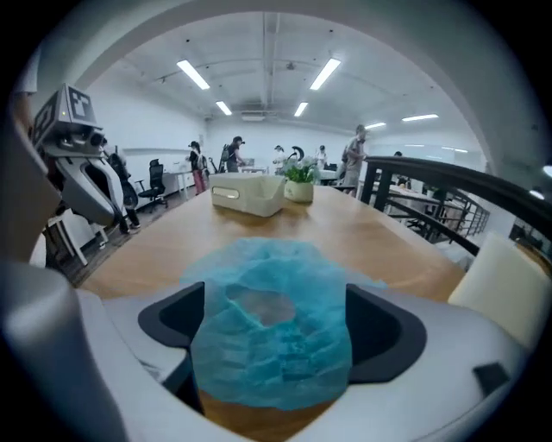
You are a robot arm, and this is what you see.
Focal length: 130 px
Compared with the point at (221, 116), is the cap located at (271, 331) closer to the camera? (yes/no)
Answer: yes
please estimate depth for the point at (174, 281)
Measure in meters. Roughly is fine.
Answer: Roughly 0.14 meters from the viewpoint.
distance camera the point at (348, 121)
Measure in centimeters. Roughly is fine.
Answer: Looks like 433 centimeters.
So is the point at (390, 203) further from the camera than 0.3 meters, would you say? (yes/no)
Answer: yes
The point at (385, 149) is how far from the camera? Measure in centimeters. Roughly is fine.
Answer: Somewhere near 366 centimeters.
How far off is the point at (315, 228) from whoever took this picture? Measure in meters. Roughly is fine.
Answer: About 0.30 meters from the camera.
